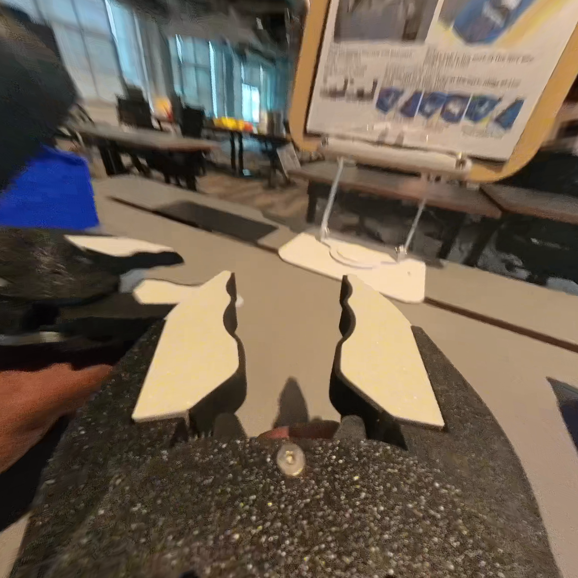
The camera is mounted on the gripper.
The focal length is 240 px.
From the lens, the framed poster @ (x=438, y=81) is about 12.4 inches away.
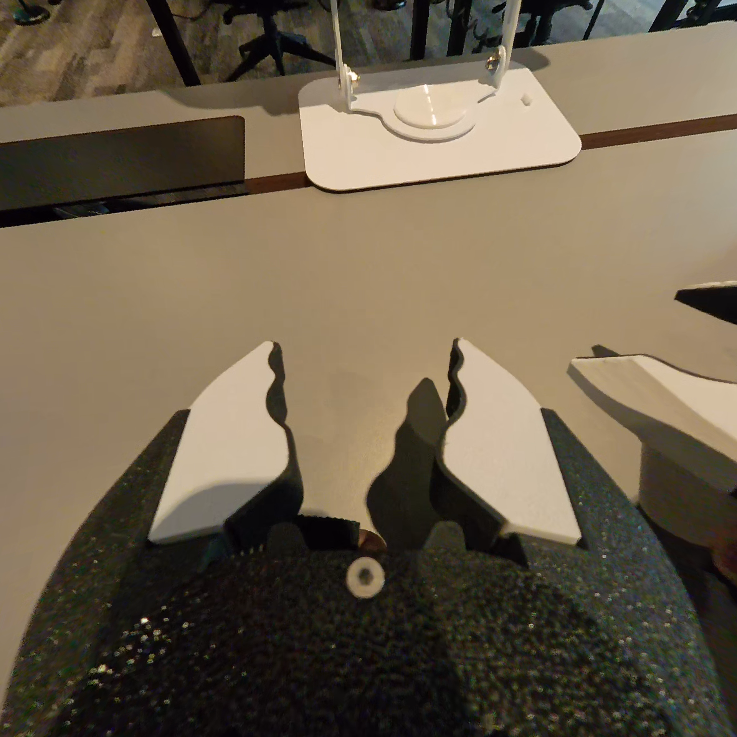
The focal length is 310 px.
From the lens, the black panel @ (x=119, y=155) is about 10.5 inches away.
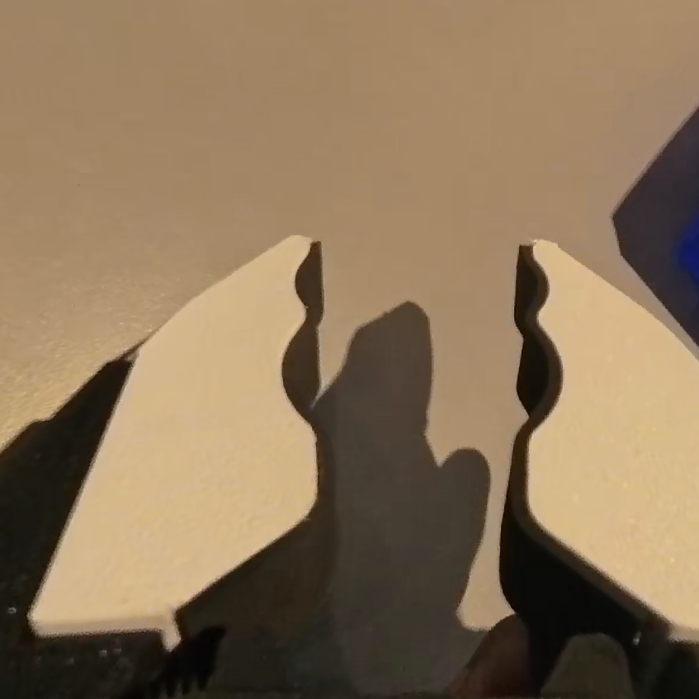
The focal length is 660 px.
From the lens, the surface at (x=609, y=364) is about 3.5 inches away.
